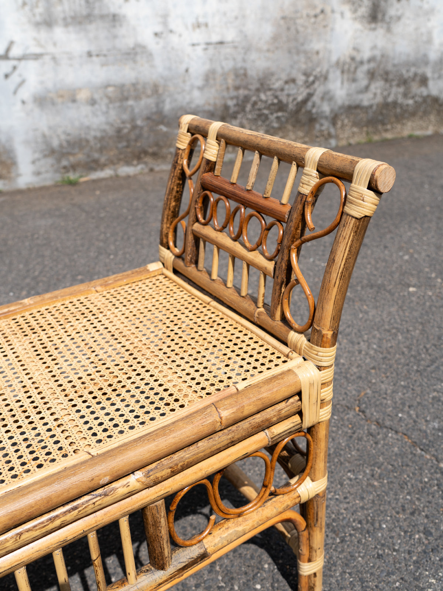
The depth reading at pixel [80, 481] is 35.7 inches.
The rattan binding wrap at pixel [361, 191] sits 38.6 inches from the camera.
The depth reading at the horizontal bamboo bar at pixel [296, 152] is 42.9 inches.
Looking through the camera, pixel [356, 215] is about 39.1 inches away.
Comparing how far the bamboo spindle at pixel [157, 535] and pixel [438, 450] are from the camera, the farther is pixel [438, 450].
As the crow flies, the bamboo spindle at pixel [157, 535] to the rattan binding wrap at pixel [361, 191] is 20.8 inches.
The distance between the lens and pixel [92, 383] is 42.7 inches.
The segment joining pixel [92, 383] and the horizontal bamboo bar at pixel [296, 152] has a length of 17.7 inches.
